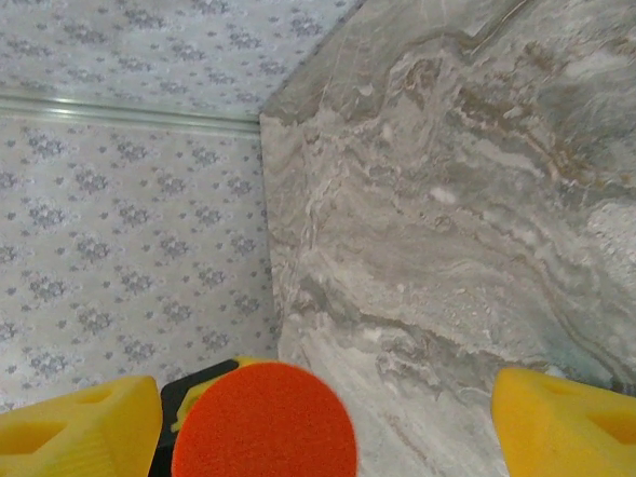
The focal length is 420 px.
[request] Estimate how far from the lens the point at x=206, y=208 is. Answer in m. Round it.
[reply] The camera's distance to the point at x=206, y=208 comes out to 0.80 m.
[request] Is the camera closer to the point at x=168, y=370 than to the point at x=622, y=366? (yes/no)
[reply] No.
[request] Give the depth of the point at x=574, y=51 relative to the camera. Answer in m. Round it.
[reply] Seen from the camera, the point at x=574, y=51 lies at a depth of 0.28 m.
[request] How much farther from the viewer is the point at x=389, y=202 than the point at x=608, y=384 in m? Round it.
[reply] The point at x=389, y=202 sits deeper in the scene than the point at x=608, y=384, by 0.19 m.
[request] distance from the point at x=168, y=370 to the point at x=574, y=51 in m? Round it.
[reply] The distance separating the point at x=168, y=370 and the point at x=574, y=51 is roughly 0.72 m.
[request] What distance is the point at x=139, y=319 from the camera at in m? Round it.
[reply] The point at x=139, y=319 has a depth from the camera of 0.72 m.
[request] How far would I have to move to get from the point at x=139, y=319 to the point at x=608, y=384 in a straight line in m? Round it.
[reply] Measured in 3D, the distance from the point at x=139, y=319 to the point at x=608, y=384 is 0.67 m.
